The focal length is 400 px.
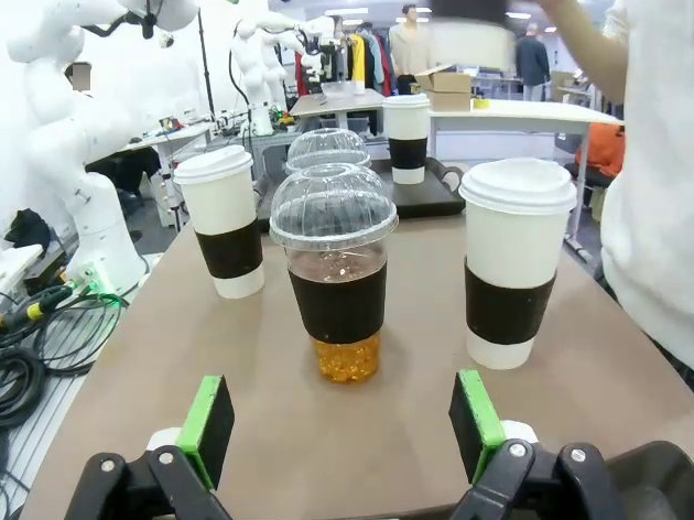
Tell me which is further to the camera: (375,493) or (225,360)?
(225,360)

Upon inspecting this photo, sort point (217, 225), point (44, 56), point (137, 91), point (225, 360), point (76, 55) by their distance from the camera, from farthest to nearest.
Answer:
point (137, 91), point (76, 55), point (44, 56), point (217, 225), point (225, 360)

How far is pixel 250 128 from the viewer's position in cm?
230.8

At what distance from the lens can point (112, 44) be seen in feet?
8.23

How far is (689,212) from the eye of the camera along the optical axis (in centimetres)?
29.1

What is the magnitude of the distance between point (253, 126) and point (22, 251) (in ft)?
5.50

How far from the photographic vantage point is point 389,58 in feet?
13.42

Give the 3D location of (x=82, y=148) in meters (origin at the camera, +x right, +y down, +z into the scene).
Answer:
(-0.511, -0.220, 0.630)

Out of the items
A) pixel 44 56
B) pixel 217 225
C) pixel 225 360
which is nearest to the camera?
pixel 225 360

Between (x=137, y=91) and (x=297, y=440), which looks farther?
(x=137, y=91)

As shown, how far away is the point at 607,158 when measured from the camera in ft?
7.74

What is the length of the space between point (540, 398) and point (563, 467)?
24.1cm

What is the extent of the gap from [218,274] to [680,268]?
0.52 m

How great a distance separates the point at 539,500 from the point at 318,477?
0.20m

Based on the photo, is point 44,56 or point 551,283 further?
point 44,56

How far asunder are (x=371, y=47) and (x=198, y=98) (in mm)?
2282

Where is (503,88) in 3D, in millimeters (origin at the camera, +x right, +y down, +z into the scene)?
(2594, -2851, 5844)

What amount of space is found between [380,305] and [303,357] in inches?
4.28

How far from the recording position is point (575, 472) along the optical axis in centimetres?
7.6

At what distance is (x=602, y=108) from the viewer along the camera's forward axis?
4.09 metres

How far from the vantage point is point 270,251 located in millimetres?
572

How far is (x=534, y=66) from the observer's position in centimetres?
504.6

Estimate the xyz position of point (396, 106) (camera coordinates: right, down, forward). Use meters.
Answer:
(0.089, -0.279, 0.685)
